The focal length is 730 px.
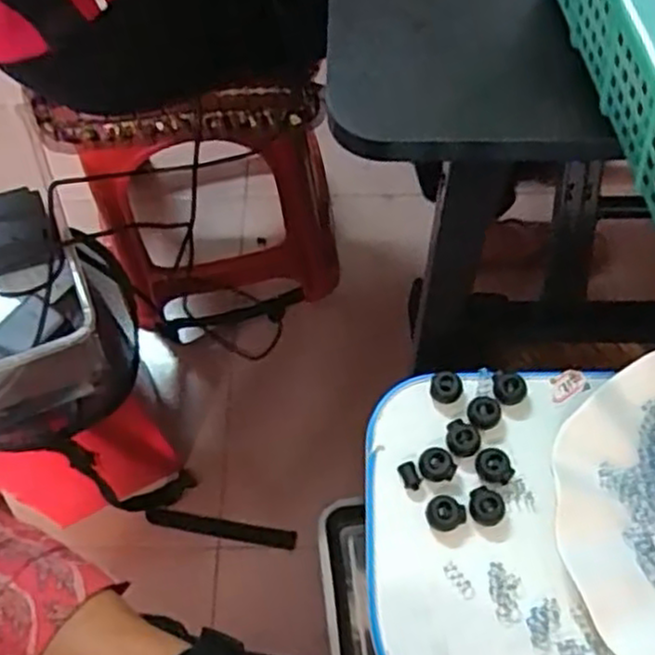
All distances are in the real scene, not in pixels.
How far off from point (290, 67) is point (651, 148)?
549mm

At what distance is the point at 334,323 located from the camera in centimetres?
117.7

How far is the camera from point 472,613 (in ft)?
1.16

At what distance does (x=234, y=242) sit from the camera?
4.148 feet

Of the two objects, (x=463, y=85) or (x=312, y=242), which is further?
(x=312, y=242)

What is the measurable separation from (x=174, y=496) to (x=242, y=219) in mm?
493

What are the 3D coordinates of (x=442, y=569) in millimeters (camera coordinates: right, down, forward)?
(57, 121, 362)

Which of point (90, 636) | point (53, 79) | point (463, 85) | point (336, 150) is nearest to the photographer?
point (90, 636)

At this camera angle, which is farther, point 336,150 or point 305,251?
point 336,150

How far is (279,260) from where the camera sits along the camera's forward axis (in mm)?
1078

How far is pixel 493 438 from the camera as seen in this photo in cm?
39.3

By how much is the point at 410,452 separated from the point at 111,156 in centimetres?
61.0

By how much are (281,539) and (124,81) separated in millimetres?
624

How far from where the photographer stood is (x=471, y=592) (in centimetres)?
35.7

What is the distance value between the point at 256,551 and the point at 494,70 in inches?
30.44

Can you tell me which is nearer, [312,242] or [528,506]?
[528,506]

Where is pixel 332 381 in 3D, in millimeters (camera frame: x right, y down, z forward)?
(7, 84, 1129)

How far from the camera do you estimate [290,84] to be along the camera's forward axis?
0.81 meters

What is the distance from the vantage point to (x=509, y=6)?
40.9cm

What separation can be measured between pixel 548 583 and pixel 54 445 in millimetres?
574

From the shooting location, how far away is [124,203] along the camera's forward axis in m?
0.94

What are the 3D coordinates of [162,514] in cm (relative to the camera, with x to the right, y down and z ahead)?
(-23.5, 26.5, 102.9)

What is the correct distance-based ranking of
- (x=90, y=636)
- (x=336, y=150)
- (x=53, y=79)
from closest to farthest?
(x=90, y=636), (x=53, y=79), (x=336, y=150)
